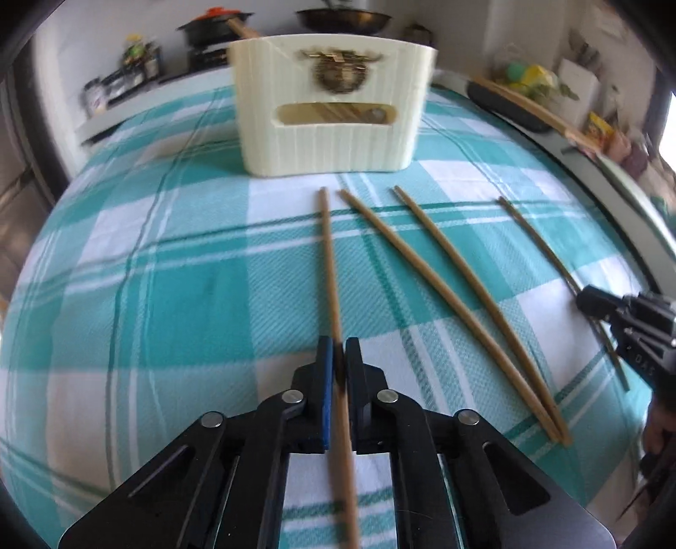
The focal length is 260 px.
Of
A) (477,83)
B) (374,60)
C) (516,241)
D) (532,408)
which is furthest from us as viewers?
(477,83)

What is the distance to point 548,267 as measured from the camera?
170mm

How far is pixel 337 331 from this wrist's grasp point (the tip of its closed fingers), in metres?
0.009

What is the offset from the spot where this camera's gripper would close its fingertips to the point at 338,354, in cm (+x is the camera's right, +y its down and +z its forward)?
(0.1, 0.1, -0.9)

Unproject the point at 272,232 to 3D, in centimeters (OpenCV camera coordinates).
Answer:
(-4.3, -3.2, 17.3)

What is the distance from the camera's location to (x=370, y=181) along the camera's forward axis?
215 millimetres

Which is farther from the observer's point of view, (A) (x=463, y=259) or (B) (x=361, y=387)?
(A) (x=463, y=259)

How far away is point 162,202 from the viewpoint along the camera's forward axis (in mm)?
194

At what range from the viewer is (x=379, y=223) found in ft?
0.582

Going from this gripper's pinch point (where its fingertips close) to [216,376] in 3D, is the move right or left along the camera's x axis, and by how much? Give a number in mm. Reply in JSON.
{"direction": "left", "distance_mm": 59}

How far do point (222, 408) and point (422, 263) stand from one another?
0.458 ft

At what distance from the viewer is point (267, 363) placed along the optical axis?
0.121 meters

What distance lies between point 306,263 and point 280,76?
136 millimetres

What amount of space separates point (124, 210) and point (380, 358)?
263 millimetres

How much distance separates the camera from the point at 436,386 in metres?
0.115

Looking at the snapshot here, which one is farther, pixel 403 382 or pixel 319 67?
pixel 319 67

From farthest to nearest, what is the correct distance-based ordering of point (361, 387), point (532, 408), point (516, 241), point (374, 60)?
point (516, 241) > point (374, 60) > point (532, 408) > point (361, 387)

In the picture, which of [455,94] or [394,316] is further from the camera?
[455,94]

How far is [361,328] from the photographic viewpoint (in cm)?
13.4

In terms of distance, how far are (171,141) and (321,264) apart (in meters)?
0.316

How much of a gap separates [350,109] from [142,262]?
19.6cm

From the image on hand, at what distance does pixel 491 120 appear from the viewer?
41.3 centimetres

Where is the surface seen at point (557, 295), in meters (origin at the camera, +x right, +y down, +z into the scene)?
(0.176, 0.012, 0.153)

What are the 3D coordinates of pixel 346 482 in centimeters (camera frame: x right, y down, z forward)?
(0.5, 8.8, 8.9)

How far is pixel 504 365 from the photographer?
119mm

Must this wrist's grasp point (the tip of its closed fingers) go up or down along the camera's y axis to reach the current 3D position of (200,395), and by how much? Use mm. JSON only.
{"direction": "down", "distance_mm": 22}

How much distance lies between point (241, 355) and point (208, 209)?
12.7 centimetres
